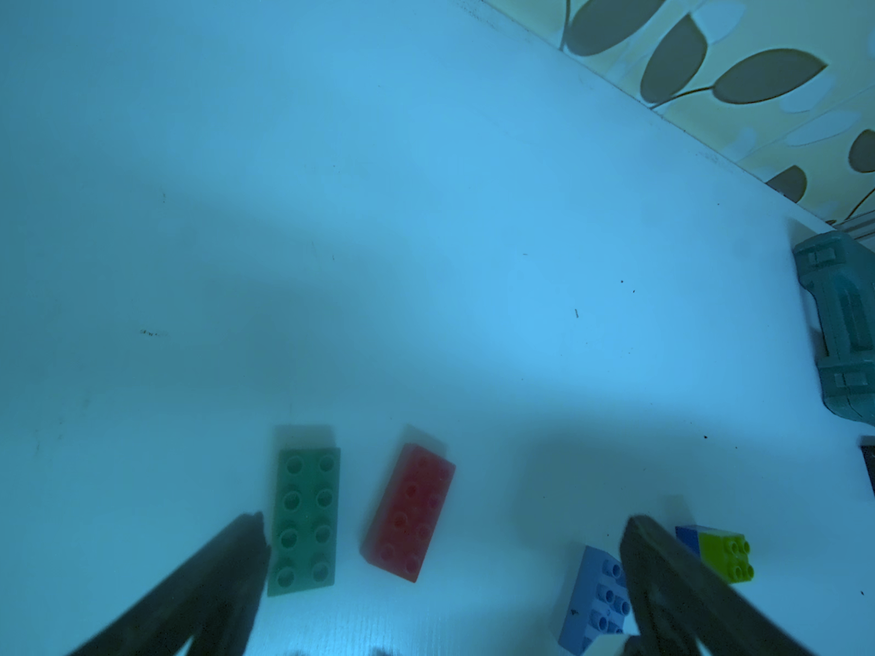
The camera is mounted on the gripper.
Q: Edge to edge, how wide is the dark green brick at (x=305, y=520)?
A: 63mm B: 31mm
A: B: 31mm
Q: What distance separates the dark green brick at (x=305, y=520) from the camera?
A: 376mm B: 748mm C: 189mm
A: C: 189mm
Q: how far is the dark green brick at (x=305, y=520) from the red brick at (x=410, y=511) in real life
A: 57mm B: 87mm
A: A: 57mm
